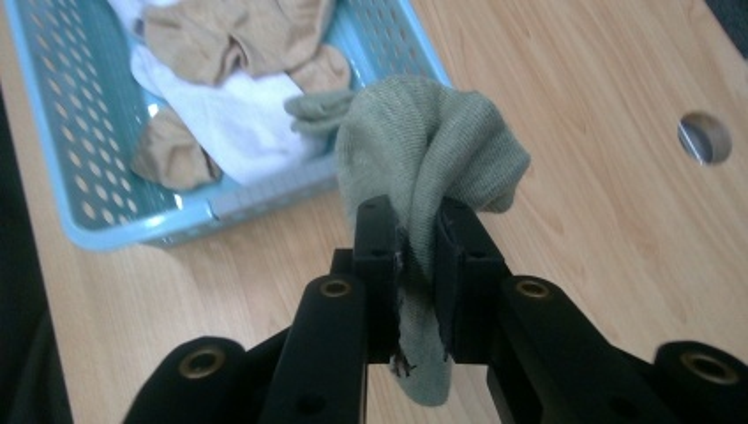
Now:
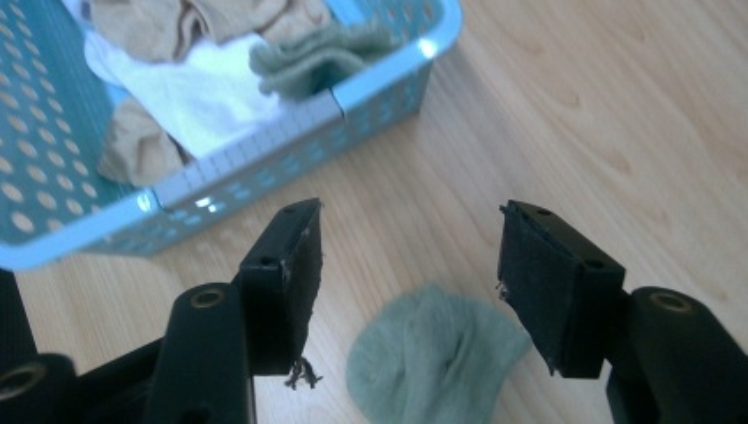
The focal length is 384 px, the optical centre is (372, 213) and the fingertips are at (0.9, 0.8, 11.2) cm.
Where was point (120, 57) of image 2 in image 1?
[164, 72]
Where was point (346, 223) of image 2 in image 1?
[340, 242]
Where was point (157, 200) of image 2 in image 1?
[212, 210]
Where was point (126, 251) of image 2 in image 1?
[155, 243]
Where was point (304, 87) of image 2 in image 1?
[330, 134]
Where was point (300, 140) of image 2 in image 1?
[326, 180]
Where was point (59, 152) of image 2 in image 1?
[106, 150]
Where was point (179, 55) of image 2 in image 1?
[218, 81]
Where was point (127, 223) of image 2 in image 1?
[184, 225]
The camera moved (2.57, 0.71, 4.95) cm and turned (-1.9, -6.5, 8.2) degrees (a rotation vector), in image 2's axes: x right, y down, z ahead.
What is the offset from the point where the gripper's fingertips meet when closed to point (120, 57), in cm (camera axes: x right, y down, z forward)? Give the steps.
Same point in image 1: (164, 72)
Lens distortion: small
With the camera's turn undone = (164, 72) rotated by (1.9, 6.5, -8.2) degrees = (198, 93)
Disparity in x = 198 - 120 = 78 px
Pixels from centre = 198 - 372 = -174 px
Depth = (focal length * move right - pixels from centre * move ahead) / disparity = (384 * 2.57 - (-174) * 4.95) / 78 = (986.88 - (-861.3)) / 78 = 1848.18 / 78 = 23.7 cm
Right of the camera ~ -15.7 cm
Down from the camera ~ -9.7 cm
From the fingertips = (right, down, depth) - fingertips = (-15.7, -9.7, 23.7) - (0.9, 0.8, 11.2) = (-16.6, -10.5, 12.5) cm
Would closing now pinch that exact spot? no
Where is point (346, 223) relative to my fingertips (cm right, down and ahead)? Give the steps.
Same point in image 1: (340, 242)
Lens distortion: small
With the camera's turn undone = (340, 242) rotated by (1.9, 6.5, -8.2) degrees = (387, 230)
Disparity in x = 387 - 346 = 41 px
Pixels from centre = 387 - 372 = 15 px
Depth = (focal length * move right - pixels from centre * move ahead) / disparity = (384 * 2.57 - 15 * 4.95) / 41 = (986.88 - 74.25) / 41 = 912.63 / 41 = 22.3 cm
Right of the camera = (x - centre x) * depth / focal length = (346 - 372) * 22.3 / 384 = -1.5 cm
Down from the camera = (y - centre y) * depth / focal length = (223 - 213) * 22.3 / 384 = 0.6 cm
From the fingertips = (right, down, depth) - fingertips = (-1.5, 0.6, 22.3) - (0.9, 0.8, 11.2) = (-2.4, -0.2, 11.1) cm
Would closing now pinch that exact spot? no
